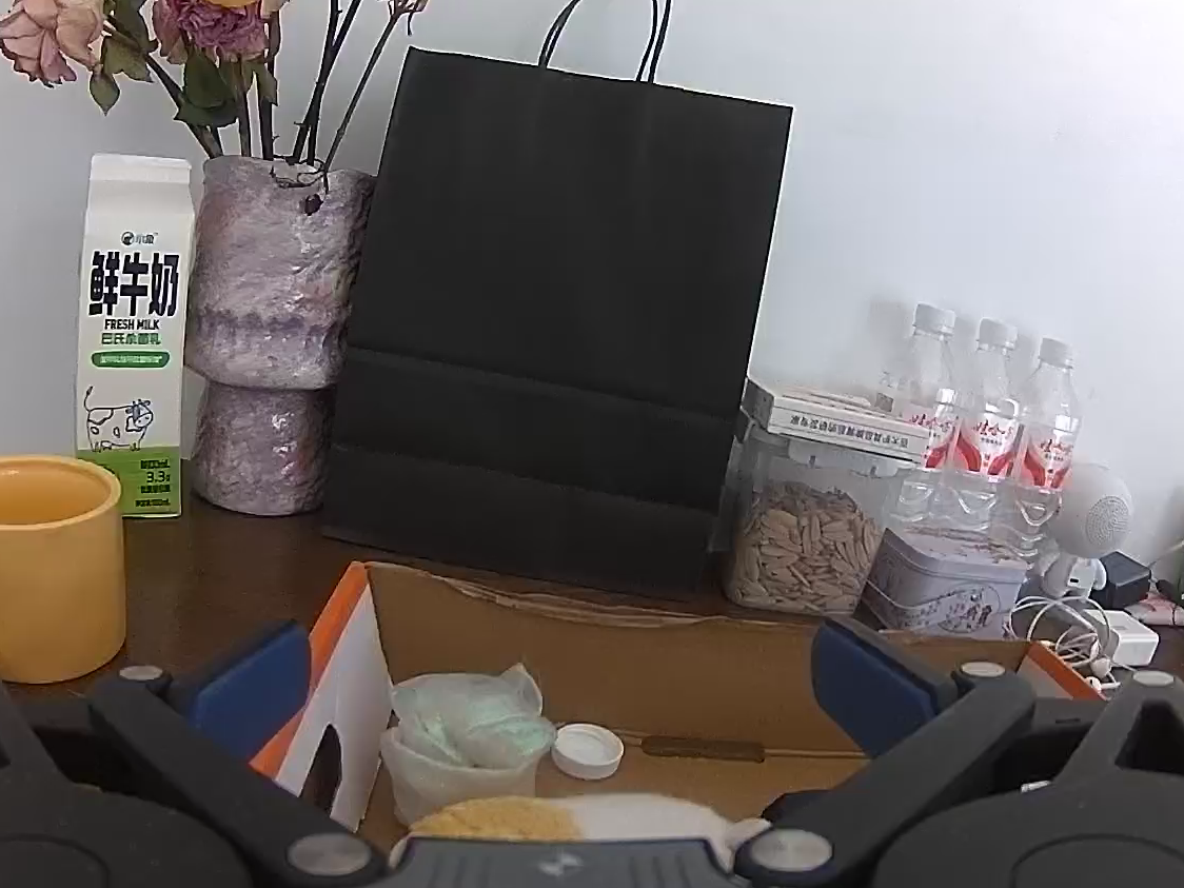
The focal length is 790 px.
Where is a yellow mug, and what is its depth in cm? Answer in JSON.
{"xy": [19, 590], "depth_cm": 26.3}
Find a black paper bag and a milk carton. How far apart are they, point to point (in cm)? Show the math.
Black paper bag: pixel (564, 257), depth ≈ 48.0 cm
Milk carton: pixel (136, 257), depth ≈ 42.5 cm
Offset in the image plane ≈ 26.3 cm
Depth offset = 48.0 − 42.5 = 5.5 cm
Distance = √(offset in the image plane² + depth offset²) = √(26.3² + 5.5²) = 26.9 cm
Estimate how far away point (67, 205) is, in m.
0.58
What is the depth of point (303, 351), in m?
0.49
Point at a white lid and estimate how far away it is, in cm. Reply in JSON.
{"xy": [587, 751], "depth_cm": 31.1}
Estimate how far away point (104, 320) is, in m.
0.42
